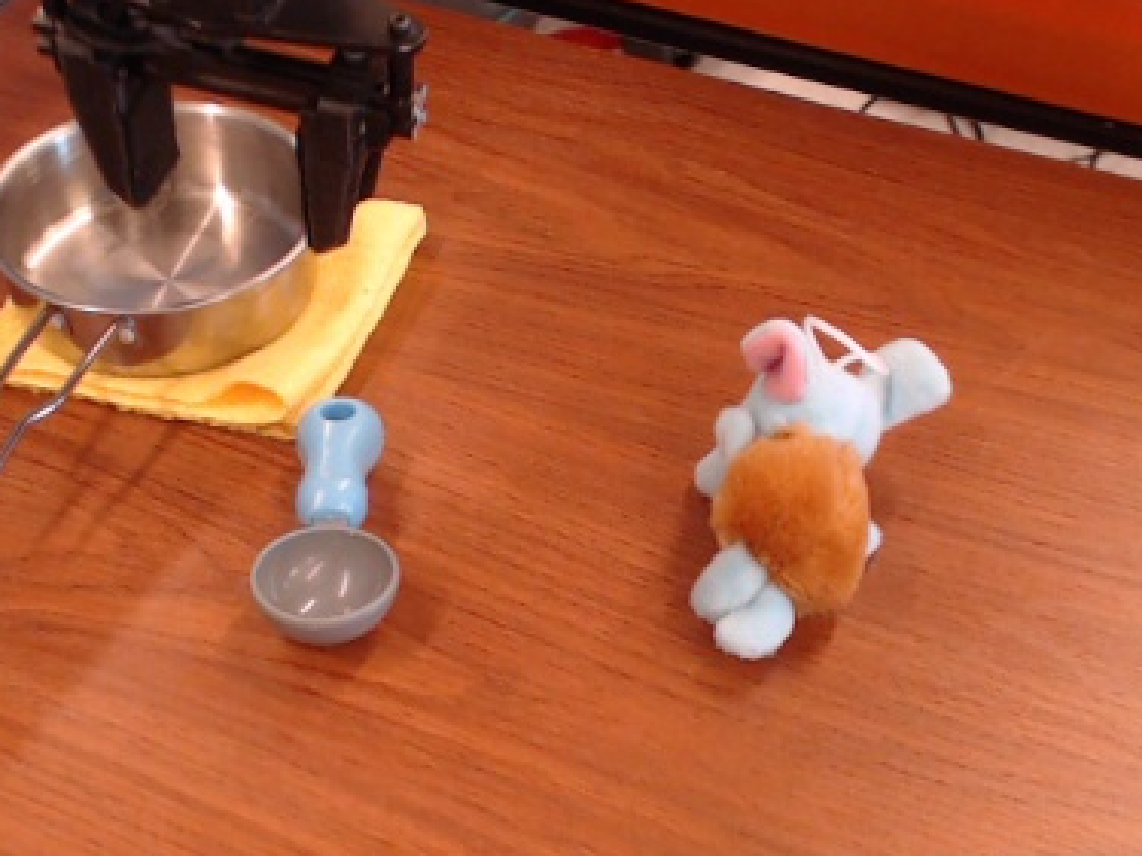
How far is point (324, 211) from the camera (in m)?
0.474
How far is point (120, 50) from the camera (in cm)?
46.1
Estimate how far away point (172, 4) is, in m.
0.440
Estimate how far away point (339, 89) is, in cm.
45.0
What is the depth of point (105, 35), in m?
0.459
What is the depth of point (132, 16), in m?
0.469
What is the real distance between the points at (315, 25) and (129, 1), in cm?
4.6
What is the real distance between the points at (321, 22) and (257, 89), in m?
0.028
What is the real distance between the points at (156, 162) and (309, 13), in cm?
7.8
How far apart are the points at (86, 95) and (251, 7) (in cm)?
5.8
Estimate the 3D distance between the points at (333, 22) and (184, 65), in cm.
4.4
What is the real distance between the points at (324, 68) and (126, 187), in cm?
6.7
